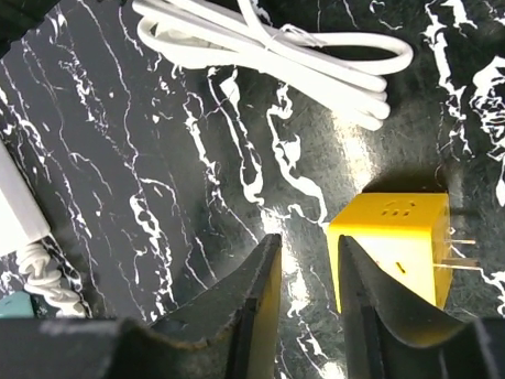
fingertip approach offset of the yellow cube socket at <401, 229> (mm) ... 47
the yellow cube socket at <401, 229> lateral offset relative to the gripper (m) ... right by 0.048
